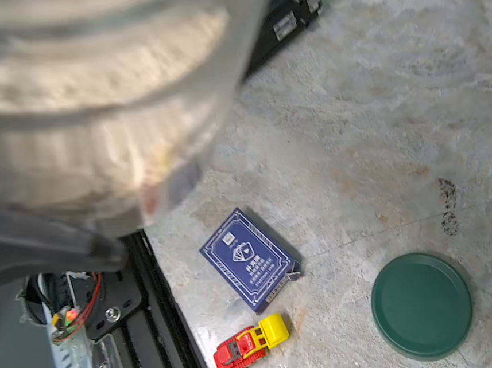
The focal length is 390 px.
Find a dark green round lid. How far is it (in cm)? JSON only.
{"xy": [421, 302], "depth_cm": 33.1}
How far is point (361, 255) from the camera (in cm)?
37.9
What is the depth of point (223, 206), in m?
0.443
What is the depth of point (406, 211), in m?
0.386
